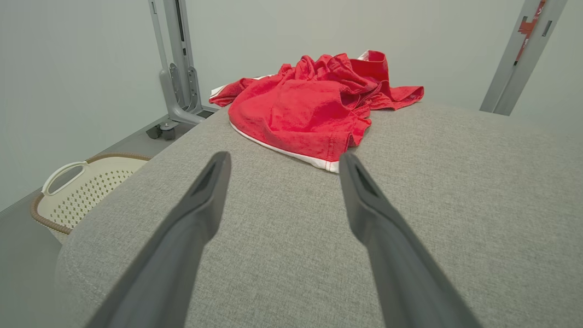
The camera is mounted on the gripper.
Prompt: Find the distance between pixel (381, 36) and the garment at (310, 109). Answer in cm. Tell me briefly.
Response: A straight line from pixel (381, 36) to the garment at (310, 109) would be 50.9cm long.

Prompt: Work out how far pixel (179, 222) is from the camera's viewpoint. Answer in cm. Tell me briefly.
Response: The camera sees pixel (179, 222) at a depth of 7.0cm.

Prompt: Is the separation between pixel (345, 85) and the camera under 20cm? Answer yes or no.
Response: No

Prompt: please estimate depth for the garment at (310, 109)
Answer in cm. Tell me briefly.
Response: Measured from the camera, the garment at (310, 109) is 35.1cm away.

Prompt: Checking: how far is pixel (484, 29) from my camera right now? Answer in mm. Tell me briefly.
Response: From the viewpoint of this photo, pixel (484, 29) is 632mm away.

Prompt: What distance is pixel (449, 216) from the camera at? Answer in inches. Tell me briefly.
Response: The estimated depth of pixel (449, 216) from the camera is 10.0in.

